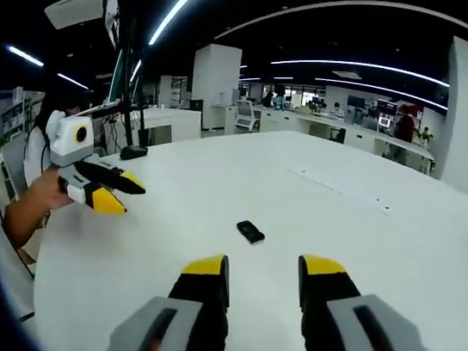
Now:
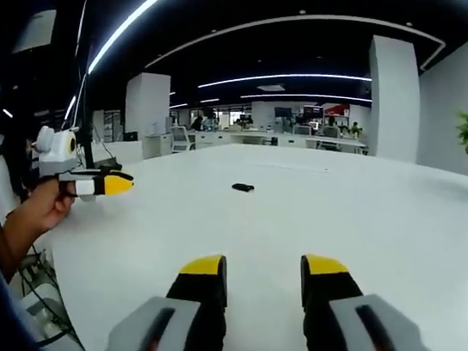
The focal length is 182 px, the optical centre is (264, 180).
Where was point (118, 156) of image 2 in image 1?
[173, 125]
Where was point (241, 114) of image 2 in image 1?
[314, 97]
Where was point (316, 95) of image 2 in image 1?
[391, 90]
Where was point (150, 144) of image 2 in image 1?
[215, 113]
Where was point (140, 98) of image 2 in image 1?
[208, 68]
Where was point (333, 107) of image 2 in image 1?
[407, 106]
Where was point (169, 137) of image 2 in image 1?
[234, 109]
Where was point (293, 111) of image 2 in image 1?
[367, 102]
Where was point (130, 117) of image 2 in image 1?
[197, 85]
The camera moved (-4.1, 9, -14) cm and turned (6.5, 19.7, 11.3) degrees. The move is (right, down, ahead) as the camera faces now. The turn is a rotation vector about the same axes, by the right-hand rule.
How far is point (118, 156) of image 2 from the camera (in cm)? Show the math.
Match in image 1: (173, 125)
Lens distortion: too large to triangulate
Depth ≈ 155.3 cm
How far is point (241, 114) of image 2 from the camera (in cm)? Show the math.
Match in image 1: (314, 97)
Lens distortion: too large to triangulate
Depth ≈ 547.2 cm
